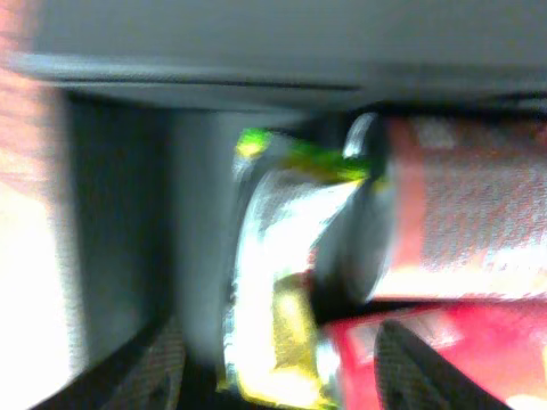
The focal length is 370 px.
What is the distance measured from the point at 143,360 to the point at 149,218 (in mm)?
98

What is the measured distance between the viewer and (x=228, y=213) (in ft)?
0.559

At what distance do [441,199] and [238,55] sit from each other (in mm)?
66

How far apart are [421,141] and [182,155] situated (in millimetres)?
101

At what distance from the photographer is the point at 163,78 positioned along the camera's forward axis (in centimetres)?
9.0

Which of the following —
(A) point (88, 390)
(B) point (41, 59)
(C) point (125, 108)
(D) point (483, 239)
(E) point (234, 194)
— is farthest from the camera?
(E) point (234, 194)

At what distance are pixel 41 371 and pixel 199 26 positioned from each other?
0.189 m

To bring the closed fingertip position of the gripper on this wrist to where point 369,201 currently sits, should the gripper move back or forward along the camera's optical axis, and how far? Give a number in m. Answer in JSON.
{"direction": "forward", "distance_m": 0.021}

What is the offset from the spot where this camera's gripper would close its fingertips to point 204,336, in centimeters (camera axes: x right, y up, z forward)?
(-3.4, -3.1, 8.6)

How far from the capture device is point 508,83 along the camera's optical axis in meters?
0.091

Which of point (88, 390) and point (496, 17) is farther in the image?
point (496, 17)

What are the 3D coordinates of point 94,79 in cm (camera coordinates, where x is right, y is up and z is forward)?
(-4.4, 3.1, 9.2)

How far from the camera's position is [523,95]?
0.095 metres

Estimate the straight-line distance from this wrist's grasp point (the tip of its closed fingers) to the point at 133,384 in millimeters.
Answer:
38

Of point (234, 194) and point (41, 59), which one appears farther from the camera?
point (234, 194)

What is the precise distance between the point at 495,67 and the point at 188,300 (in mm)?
152

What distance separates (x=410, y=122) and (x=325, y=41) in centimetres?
4.0

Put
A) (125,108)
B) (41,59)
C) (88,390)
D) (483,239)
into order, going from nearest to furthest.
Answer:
(88,390) → (41,59) → (483,239) → (125,108)

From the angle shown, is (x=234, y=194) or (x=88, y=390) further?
(x=234, y=194)

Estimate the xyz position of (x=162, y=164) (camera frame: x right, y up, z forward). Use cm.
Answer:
(-4.9, 1.8, 16.2)

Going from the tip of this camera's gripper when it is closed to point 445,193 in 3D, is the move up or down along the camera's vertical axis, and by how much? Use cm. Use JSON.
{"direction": "up", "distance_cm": 3.7}

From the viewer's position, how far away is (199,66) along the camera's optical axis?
0.086 meters

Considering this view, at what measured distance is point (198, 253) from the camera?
6.83 inches

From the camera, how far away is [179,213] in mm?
169

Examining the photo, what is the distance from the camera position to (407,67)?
0.291 feet

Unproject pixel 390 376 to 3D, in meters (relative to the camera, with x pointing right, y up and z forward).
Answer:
(0.027, -0.039, 0.083)

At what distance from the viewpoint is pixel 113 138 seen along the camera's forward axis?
13.4cm
